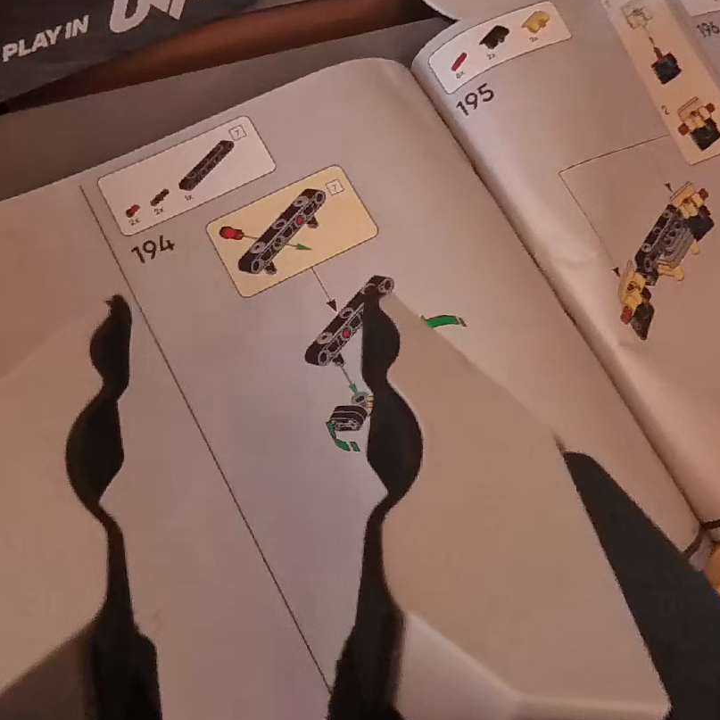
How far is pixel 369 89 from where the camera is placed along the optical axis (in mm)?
246

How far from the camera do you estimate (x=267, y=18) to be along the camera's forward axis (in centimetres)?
27.1

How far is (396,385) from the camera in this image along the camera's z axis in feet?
0.354

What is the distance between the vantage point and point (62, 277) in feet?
0.675

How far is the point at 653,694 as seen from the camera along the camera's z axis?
0.227 feet

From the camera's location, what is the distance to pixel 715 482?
0.777ft

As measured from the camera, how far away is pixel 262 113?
0.769 ft

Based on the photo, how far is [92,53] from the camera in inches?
9.03
